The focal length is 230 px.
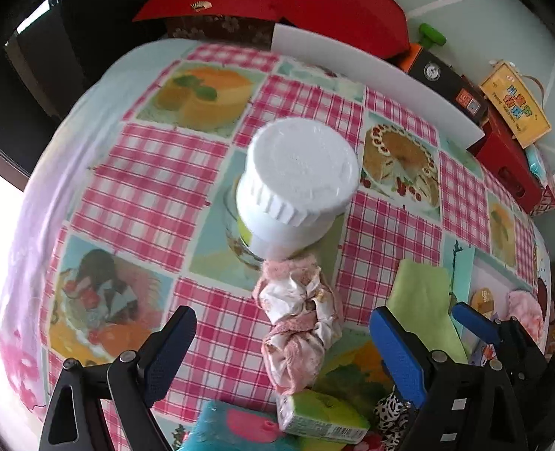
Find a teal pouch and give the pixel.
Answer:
(241,445)

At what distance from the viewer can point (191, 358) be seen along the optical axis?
0.147m

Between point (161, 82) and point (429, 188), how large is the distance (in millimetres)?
348

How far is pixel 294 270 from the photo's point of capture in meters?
0.158

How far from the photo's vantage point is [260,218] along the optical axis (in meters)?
0.111

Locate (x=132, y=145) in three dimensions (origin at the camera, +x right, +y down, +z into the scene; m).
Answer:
(-0.143, -0.083, 0.185)

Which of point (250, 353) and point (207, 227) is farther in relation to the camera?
point (207, 227)

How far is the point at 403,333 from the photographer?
0.079m

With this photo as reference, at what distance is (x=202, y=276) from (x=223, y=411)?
0.338 feet

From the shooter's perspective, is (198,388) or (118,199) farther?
(118,199)

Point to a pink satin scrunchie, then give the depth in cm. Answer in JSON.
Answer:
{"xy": [299, 325], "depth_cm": 14.5}

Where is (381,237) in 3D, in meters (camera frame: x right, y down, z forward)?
(0.098, 0.010, 0.201)

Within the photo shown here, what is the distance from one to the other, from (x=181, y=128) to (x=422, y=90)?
0.351 metres

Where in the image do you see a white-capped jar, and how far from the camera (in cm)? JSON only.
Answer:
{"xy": [295, 183], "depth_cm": 8.9}

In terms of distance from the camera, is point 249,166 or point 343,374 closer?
point 249,166

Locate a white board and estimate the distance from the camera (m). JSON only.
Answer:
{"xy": [372, 75], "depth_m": 0.280}

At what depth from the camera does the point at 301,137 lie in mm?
96

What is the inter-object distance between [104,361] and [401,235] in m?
0.299

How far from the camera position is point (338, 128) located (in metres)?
0.230

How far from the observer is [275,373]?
12.9 cm

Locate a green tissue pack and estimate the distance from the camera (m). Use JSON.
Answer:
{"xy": [320, 418], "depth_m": 0.105}

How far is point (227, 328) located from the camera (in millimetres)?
158
